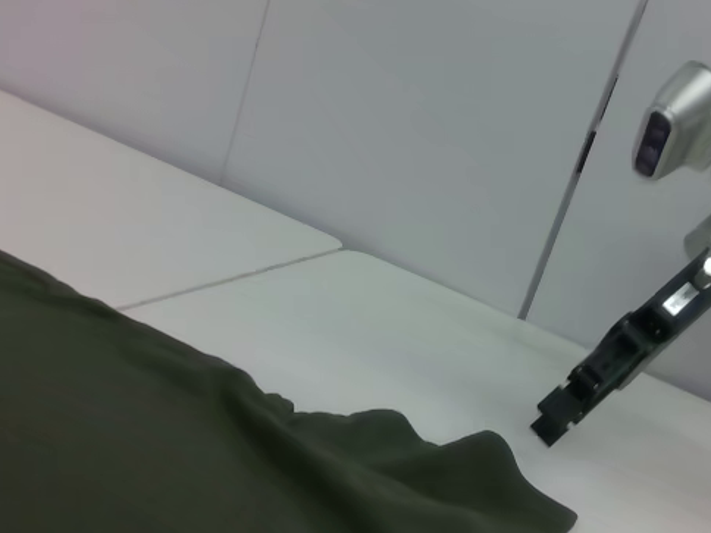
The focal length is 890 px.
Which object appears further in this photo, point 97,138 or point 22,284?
point 97,138

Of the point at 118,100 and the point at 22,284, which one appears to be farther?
the point at 118,100

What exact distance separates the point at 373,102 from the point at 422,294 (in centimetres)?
20.7

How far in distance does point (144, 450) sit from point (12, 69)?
2.499ft

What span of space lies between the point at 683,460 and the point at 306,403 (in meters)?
0.30

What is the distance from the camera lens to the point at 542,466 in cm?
58.1

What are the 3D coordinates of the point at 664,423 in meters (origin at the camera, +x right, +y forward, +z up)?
(0.250, 0.721, -0.127)

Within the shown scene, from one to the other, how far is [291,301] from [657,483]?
0.31 metres

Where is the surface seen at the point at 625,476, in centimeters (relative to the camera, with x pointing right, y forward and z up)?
(18.2, 60.3, -14.2)

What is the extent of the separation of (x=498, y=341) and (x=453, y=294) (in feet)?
0.35

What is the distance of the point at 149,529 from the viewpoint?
0.39 metres

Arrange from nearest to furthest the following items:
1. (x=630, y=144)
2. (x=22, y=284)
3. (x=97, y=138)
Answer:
(x=22, y=284) < (x=630, y=144) < (x=97, y=138)

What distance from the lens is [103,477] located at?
0.42 m

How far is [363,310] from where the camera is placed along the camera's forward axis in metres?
0.76

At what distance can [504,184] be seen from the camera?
863mm

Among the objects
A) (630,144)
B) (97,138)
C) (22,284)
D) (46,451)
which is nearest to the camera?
(46,451)

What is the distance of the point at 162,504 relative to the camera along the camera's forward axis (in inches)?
16.12

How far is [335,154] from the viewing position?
3.060ft

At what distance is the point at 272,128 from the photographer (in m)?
0.96

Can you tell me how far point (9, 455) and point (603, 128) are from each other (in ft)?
1.96

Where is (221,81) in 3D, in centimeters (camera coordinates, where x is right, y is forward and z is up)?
(-14.5, 97.4, 20.1)

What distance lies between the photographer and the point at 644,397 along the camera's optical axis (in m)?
0.77

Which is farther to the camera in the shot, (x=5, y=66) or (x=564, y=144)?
(x=5, y=66)
